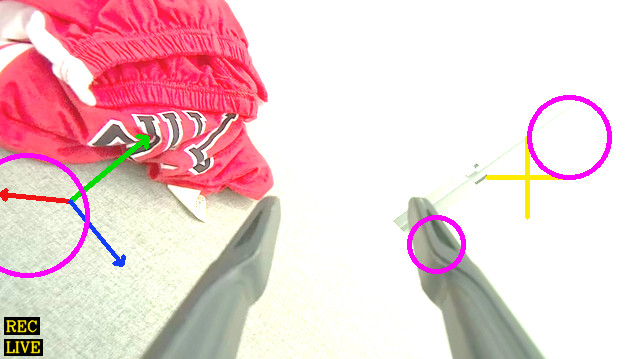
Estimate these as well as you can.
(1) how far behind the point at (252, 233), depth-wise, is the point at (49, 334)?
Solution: 65mm
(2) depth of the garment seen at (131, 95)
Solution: 202mm
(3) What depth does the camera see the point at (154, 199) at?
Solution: 235mm
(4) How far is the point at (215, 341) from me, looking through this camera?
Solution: 64mm
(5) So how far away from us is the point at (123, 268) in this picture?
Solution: 193mm
